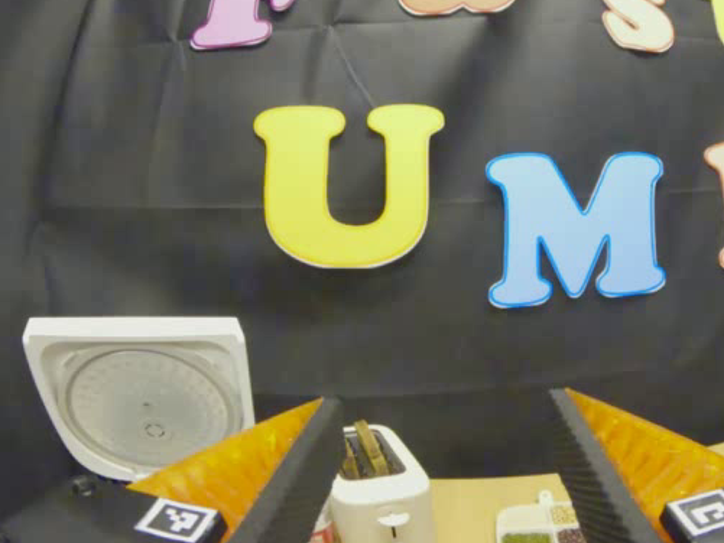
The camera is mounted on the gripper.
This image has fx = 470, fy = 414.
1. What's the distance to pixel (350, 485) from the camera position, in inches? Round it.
23in
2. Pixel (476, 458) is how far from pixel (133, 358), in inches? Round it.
28in
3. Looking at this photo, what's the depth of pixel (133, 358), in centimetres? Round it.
47cm
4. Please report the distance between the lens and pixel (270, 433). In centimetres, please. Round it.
14cm
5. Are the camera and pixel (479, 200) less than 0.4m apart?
Nope
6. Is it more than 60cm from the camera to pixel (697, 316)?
Yep
